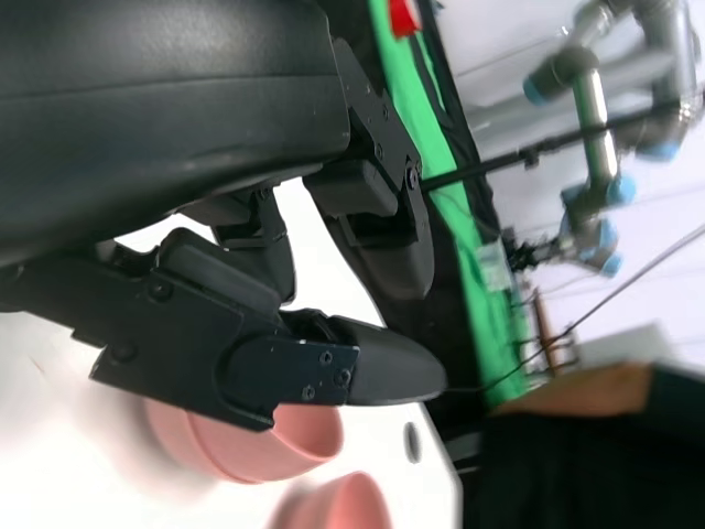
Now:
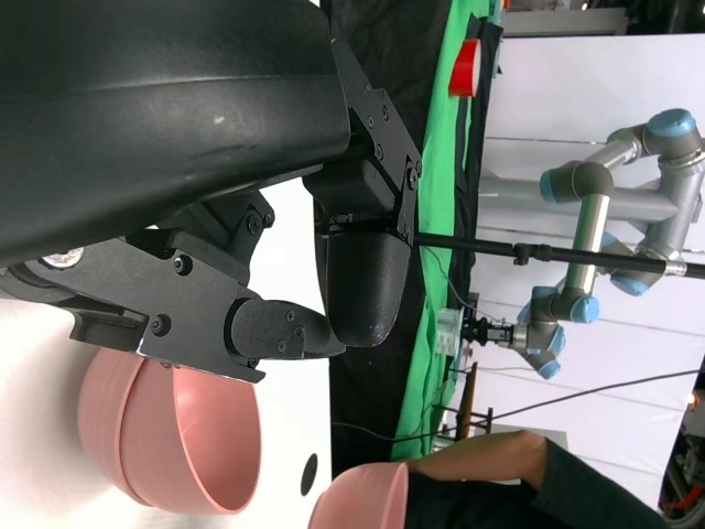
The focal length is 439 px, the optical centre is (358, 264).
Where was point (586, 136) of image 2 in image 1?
[552, 29]
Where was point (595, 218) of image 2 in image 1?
[592, 94]
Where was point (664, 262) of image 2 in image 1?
[677, 101]
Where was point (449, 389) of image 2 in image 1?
[521, 323]
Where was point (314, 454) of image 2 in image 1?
[410, 422]
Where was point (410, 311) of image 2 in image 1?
[446, 259]
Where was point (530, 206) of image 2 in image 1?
[525, 120]
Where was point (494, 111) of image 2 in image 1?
[452, 47]
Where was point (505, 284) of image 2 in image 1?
[534, 206]
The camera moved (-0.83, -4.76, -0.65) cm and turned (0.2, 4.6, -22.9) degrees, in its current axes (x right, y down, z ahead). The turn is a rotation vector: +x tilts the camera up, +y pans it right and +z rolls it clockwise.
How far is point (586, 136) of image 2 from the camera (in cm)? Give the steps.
Same point in image 1: (552, 29)
Lens distortion: small
Corrected for the turn = (552, 29) rotated by (-0.2, -4.6, 22.9) degrees = (584, 123)
Disparity in y = 123 − 136 = -13 px
Pixels from centre = 123 − 264 = -141 px
Depth = (focal length × move down − pixels from centre × move ahead) ÷ disparity = (439 × (-4.76) − (-141) × (-0.65)) ÷ (-13) = (-2089.64 − 91.65) ÷ (-13) = -2181.29 ÷ (-13) = 167.8 cm
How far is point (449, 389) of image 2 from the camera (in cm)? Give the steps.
Same point in image 1: (521, 323)
Lens distortion: small
Corrected for the turn = (521, 323) rotated by (-0.2, -4.6, 22.9) degrees = (448, 374)
Disparity in y = 374 − 389 = -15 px
Pixels from centre = 374 − 264 = 110 px
Depth = (focal length × move down − pixels from centre × move ahead) ÷ disparity = (439 × (-4.76) − 110 × (-0.65)) ÷ (-15) = (-2089.64 − (-71.5)) ÷ (-15) = -2018.14 ÷ (-15) = 134.5 cm
